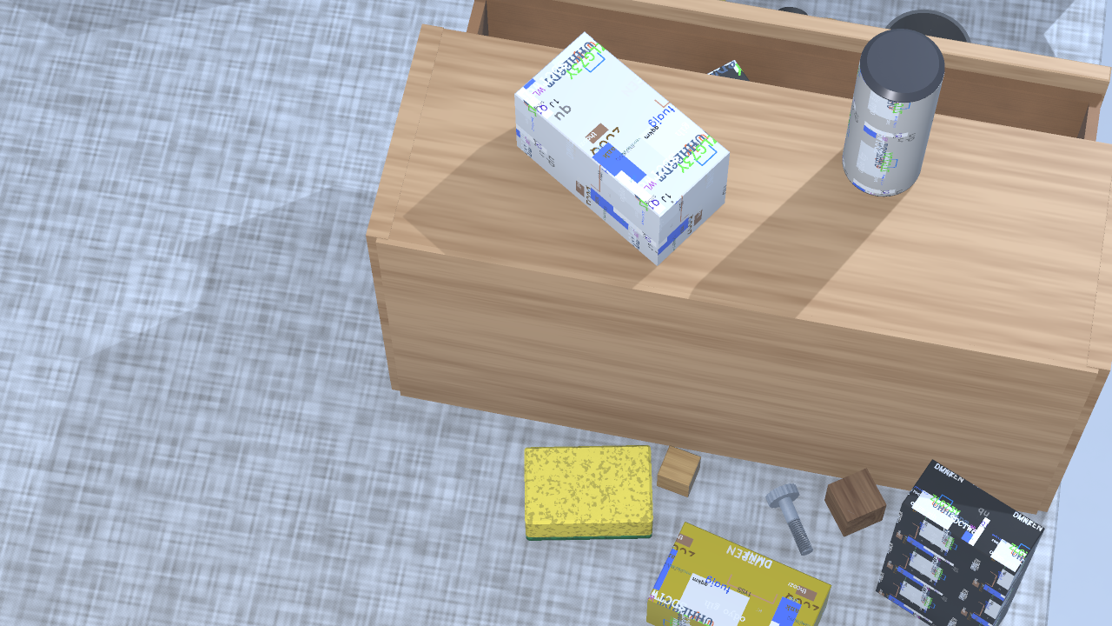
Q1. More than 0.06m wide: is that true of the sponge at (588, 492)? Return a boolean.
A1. true

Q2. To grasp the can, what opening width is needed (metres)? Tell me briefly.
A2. The can: about 0.05m.

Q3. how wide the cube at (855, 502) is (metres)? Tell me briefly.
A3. 0.04m

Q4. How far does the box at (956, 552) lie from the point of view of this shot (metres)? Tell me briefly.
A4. It's 1.74m away.

